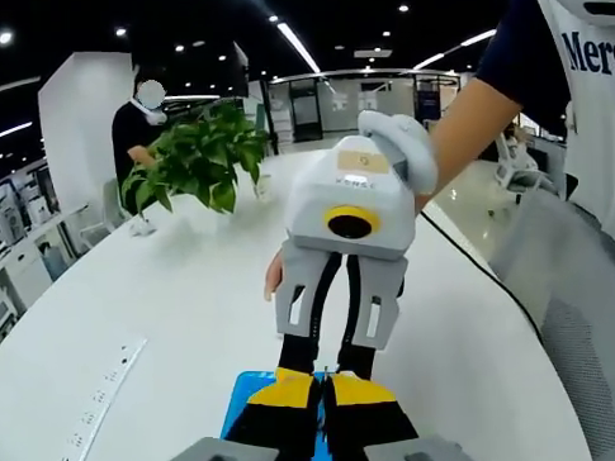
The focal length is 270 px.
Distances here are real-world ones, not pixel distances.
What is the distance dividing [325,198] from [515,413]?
0.286 m

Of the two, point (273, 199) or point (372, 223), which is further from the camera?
point (273, 199)

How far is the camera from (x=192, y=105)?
16.667 ft

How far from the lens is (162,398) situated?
0.244 metres

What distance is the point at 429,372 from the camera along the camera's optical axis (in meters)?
0.243

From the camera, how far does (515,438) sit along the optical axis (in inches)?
5.34

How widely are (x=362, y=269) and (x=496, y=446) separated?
0.224 m

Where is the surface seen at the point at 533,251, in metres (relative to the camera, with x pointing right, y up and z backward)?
(0.368, -0.024, -0.323)

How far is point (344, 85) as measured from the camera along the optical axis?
582.0 centimetres

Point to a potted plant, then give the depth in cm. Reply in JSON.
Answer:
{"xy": [195, 160], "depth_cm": 55.6}

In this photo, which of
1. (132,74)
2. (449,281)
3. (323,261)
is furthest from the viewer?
(132,74)

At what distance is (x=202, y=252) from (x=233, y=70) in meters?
1.561

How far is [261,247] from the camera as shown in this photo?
0.576 meters

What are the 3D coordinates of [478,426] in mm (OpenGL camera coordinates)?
(165, -186, -166)

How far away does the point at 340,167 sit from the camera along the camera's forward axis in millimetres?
132

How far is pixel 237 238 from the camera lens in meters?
0.636

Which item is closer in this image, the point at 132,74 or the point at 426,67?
the point at 132,74

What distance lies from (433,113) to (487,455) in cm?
693.9
